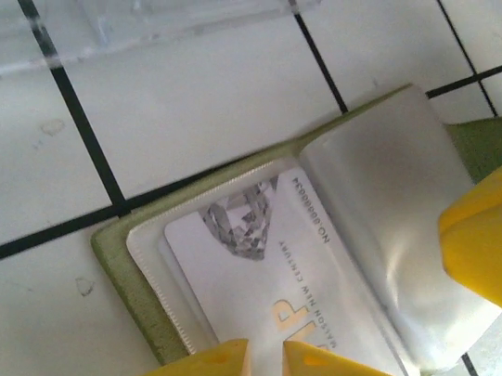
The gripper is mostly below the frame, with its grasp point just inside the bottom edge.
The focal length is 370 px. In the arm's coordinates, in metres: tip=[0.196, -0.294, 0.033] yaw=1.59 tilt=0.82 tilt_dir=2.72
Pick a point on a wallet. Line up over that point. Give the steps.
Wallet: at (266, 251)
Spot straight below the gripper: (232, 352)
Offset right in the image ≈ 0.007 m
Offset up in the image ≈ 0.032 m
Image right, in the arm's axes = (cos(yaw), sin(yaw)) = (cos(1.59), sin(1.59)) = (-0.019, 1.000)
Image up, in the arm's axes = (-sin(yaw), cos(yaw)) = (-1.000, -0.019)
Move = offset right × image right + offset up × image up = 0.007 × (-0.019, 1.000) + 0.032 × (-1.000, -0.019) = (-0.032, 0.006) m
Target = tip + move = (0.196, -0.294) + (-0.032, 0.006) = (0.164, -0.288) m
Distance to move = √((-0.032)² + 0.006²) = 0.033 m
Already lined up (within 0.02 m)? 0.033 ≥ 0.02, so no
